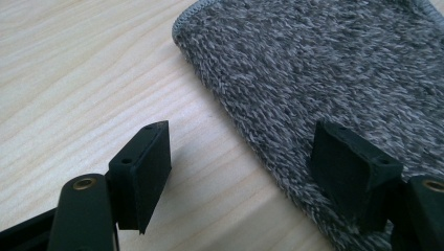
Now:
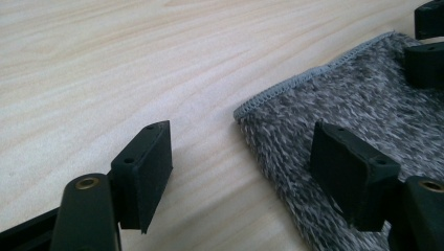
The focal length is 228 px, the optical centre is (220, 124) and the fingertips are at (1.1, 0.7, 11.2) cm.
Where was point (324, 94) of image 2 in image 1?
[256, 11]
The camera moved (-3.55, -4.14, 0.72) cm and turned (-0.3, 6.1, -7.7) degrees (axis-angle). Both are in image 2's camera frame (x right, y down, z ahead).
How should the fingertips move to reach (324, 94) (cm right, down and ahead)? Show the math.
Match in image 1: (256, 11)
Lens distortion: small
With the camera's turn undone = (256, 11) rotated by (0.3, -6.1, 7.7) degrees = (246, 15)
Shift in y = 15 - 94 = -79 px
Pixels from centre = 15 - 124 = -109 px
Depth = (focal length * move down - pixels from centre * move ahead) / shift = (228 * (-4.14) - (-109) * 0.72) / (-79) = (-943.92 - (-78.48)) / (-79) = -865.44 / (-79) = 11.0 cm
Right of the camera = (x - centre x) * depth / focal length = (324 - 220) * 11.0 / 228 = 5.0 cm
Down from the camera = (y - centre y) * depth / focal length = (94 - 124) * 11.0 / 228 = -1.4 cm
Offset = (right, down, depth) - fingertips = (5.0, -1.4, 11.0) - (1.1, 0.7, 11.2) = (3.9, -2.1, -0.2) cm
Between the fingers? no
